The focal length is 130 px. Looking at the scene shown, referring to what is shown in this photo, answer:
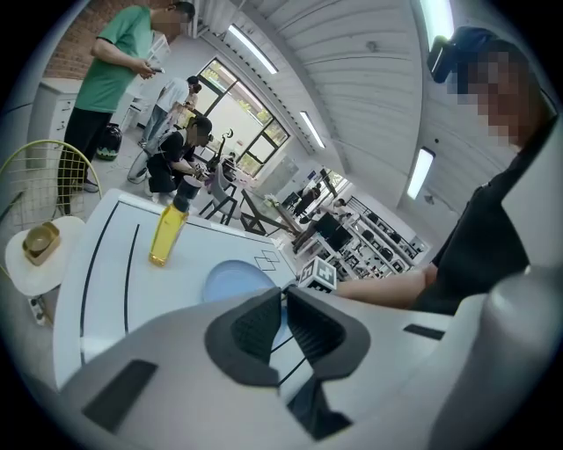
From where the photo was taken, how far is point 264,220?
5.030 ft

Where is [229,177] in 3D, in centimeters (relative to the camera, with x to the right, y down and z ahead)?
(-104.3, -90.7, 243.3)

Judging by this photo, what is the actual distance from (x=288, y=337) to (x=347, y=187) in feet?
16.621

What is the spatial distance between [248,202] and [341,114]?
8.417 ft

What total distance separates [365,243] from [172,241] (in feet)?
11.790

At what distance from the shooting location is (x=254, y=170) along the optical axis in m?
4.682

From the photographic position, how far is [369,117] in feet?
5.356

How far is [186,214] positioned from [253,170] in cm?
493.8

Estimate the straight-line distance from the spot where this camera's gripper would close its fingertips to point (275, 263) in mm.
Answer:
525

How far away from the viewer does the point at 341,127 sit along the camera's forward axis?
246.6cm

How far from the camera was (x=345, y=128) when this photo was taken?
2407 millimetres

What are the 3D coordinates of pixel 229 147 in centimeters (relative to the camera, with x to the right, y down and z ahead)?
(-169.2, -245.4, 372.7)

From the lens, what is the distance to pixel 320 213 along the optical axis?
2804mm

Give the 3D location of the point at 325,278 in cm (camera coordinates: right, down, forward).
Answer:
(9.6, 11.9, 27.1)

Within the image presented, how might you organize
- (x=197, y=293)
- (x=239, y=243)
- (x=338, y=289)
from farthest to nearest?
(x=239, y=243) → (x=338, y=289) → (x=197, y=293)

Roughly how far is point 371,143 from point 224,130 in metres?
3.927

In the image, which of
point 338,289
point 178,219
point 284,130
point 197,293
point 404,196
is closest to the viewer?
point 178,219

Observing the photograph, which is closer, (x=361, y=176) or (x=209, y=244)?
(x=209, y=244)

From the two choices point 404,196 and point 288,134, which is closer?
point 404,196

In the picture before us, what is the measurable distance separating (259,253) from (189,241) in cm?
30.6

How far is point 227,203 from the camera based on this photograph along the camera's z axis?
1358 millimetres

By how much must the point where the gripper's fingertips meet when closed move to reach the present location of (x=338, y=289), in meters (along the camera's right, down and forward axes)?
(0.134, 0.114, 0.193)

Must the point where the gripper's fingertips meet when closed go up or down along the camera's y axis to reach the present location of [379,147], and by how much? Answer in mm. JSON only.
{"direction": "up", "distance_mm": 1576}

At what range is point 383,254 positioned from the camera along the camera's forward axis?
2740 millimetres

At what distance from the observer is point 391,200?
3141 mm

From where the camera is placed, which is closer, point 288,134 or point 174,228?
point 174,228

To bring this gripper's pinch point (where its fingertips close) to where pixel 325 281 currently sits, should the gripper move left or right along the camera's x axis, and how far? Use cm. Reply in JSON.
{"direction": "right", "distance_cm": 8.6}
